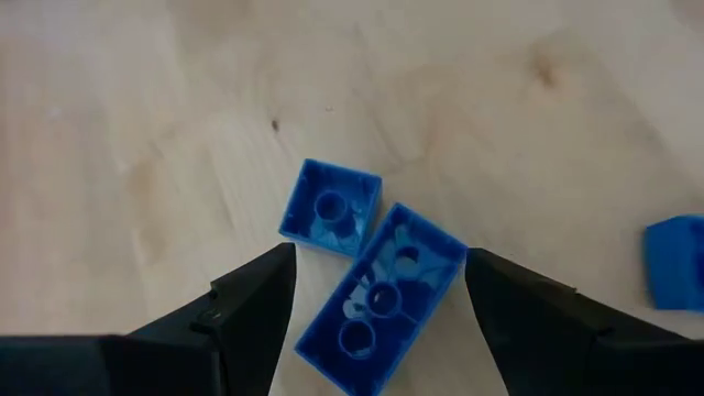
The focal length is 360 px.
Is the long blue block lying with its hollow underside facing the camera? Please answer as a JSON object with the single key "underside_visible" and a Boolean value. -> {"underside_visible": true}
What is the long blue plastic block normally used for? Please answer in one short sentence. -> It is normally connected to other blocks to build toy structures.
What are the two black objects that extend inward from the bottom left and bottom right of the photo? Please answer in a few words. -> Gripper fingers
Q: how far are the fingertips from the small square blue block seen at (329,206) in cm? -> 3.9
